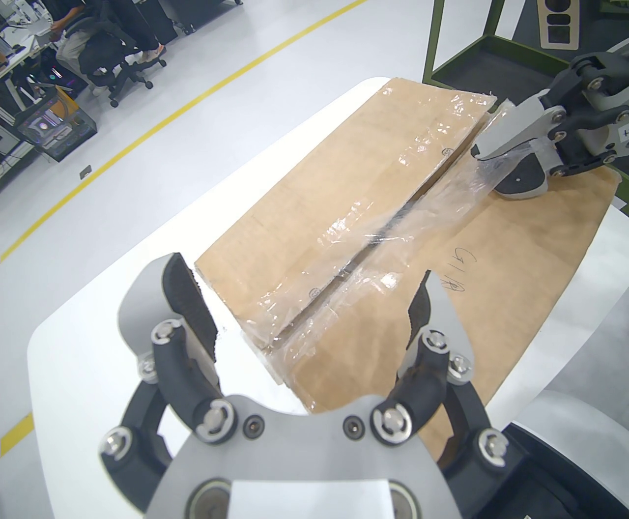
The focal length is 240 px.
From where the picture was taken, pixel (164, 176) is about 151 cm away.
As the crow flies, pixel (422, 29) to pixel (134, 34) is 265 cm.
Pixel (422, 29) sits 164 cm from the camera.
